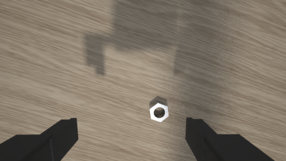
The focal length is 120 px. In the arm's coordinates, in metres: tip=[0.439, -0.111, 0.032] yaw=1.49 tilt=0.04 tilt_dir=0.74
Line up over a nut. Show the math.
Nut: at (161, 115)
Spot straight below the gripper: (135, 97)
Gap right in the image ≈ 0.039 m
Gap up in the image ≈ -0.026 m
Image right, in the arm's axes = (cos(yaw), sin(yaw)) = (cos(1.49), sin(1.49)) = (0.081, 0.997)
Image up, in the arm's axes = (-sin(yaw), cos(yaw)) = (-0.997, 0.081)
Move = gap right * image right + gap up * image up = 0.039 * (0.081, 0.997) + (-0.026) * (-0.997, 0.081) = (0.029, 0.037) m
Target = tip + move = (0.439, -0.111) + (0.029, 0.037) = (0.468, -0.074) m
Distance to move = sqrt(0.029^2 + 0.037^2) = 0.047 m
Lined up already (within 0.02 m)? 0.047 >= 0.02, so no
